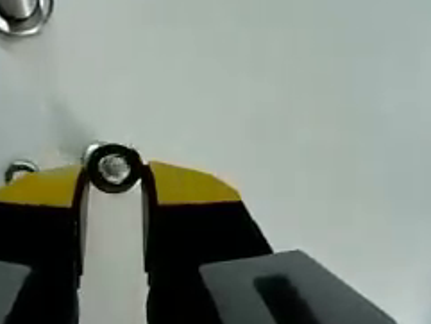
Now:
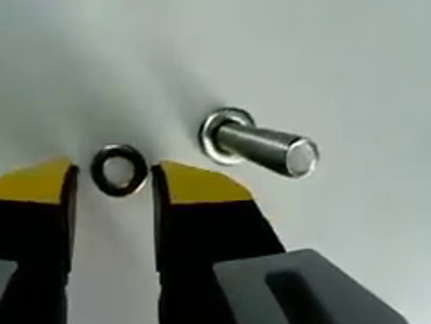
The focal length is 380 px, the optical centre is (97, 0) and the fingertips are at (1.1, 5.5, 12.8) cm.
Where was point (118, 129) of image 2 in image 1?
[30, 159]
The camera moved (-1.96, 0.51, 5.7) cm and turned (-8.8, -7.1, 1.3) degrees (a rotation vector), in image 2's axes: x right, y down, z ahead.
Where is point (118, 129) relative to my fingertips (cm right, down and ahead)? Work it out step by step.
Same point in image 1: (30, 159)
Lens distortion: too large to triangulate
Estimated depth ≈ 12.9 cm
Right of the camera ≈ 0.7 cm
Down from the camera ≈ 4.6 cm
Offset = (right, down, depth) - fingertips = (0.7, 4.6, 12.9) - (1.1, 5.5, 12.8) = (-0.4, -0.9, 0.1) cm
Between the fingers? yes
